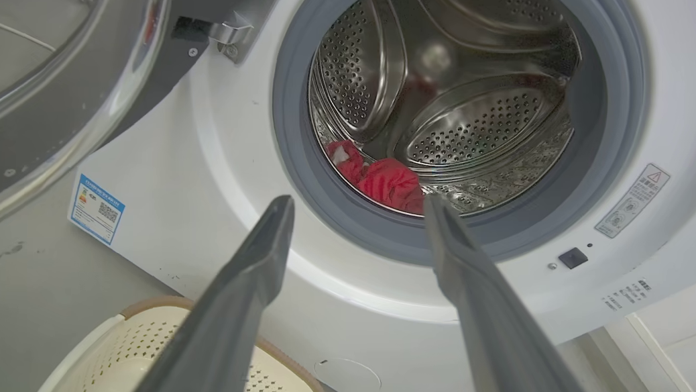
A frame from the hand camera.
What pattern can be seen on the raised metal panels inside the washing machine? The raised metal panels are covered with rows of small round holes.
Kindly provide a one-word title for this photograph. Laundry
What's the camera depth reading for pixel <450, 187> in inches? 29.0 inches
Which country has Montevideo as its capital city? Uruguay
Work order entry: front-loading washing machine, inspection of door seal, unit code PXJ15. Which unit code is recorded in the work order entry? PXJ15
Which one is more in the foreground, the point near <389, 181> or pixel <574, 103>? Pixel <574, 103>
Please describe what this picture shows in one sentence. A two-jawed gripper is positioned in front of an open front-loading washing machine that has red fabric inside its metal drum, with a light-coloured basket below.
